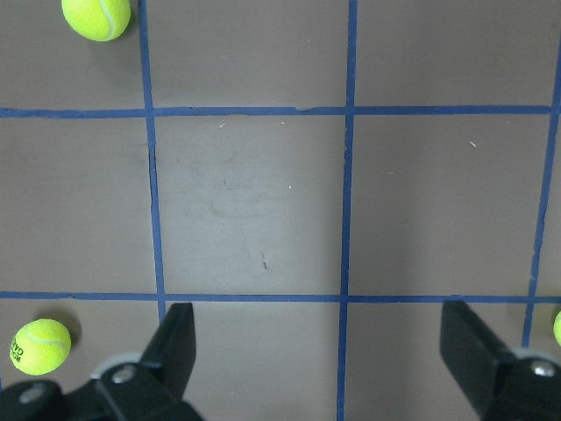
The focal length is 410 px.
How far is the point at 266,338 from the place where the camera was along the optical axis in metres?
0.55

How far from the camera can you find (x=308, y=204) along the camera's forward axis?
507mm

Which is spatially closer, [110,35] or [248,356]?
[110,35]

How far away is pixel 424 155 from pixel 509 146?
0.330 ft

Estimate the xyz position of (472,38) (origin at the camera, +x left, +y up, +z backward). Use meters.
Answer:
(-0.209, 0.194, -0.463)

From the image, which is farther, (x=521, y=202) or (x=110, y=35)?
(x=521, y=202)

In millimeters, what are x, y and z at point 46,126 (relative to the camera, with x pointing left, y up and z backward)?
(293, 100, -496)

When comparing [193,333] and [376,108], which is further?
[376,108]

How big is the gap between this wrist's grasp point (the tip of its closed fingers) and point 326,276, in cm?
37.2

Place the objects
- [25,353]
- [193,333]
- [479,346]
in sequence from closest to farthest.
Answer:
1. [479,346]
2. [193,333]
3. [25,353]

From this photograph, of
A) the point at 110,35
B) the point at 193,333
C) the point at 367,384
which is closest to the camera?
the point at 193,333

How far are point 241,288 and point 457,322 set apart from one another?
42.3 centimetres

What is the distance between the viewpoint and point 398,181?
0.50m

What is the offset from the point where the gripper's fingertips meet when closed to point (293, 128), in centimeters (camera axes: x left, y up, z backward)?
(0.5, 13.5, -33.0)

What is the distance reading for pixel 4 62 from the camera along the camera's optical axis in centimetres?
48.1

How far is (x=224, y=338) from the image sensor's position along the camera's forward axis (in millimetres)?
547

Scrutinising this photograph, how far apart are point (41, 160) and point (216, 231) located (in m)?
0.23

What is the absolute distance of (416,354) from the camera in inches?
21.45

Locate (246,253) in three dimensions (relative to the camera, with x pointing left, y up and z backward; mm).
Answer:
(52, -57, -522)

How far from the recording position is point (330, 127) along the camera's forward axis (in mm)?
487

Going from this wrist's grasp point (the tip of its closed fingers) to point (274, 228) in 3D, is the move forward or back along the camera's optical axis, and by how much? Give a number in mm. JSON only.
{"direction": "forward", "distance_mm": 355}

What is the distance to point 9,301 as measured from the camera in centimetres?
54.4

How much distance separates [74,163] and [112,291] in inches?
6.74

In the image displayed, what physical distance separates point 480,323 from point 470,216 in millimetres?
415

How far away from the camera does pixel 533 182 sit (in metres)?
0.49

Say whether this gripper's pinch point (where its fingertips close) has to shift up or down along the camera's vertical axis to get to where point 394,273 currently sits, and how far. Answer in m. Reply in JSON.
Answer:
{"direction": "down", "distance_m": 0.043}

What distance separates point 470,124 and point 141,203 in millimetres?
409
